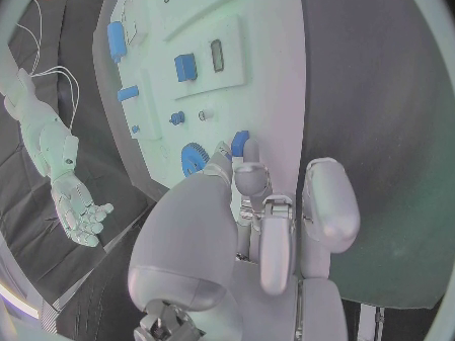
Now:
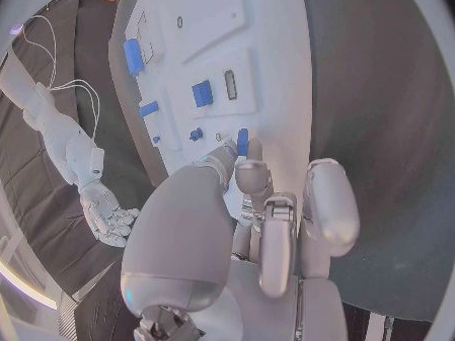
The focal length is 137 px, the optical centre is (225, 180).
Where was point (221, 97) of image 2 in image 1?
[206, 70]
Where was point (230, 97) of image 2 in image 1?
[216, 69]
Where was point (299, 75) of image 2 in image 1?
[292, 43]
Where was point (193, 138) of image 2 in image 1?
[173, 121]
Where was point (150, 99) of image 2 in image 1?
[130, 83]
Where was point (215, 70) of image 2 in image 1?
[201, 41]
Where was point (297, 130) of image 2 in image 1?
[290, 103]
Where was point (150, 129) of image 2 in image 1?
[129, 117]
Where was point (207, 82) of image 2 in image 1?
[191, 55]
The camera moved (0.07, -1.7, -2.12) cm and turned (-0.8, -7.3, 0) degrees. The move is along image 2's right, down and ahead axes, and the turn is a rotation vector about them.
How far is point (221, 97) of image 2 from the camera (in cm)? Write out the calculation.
Same point in image 1: (206, 70)
Lens distortion: too large to triangulate
Depth: about 14.7 cm
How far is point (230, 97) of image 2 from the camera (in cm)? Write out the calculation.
Same point in image 1: (216, 69)
Lens distortion: too large to triangulate
Depth: about 13.8 cm
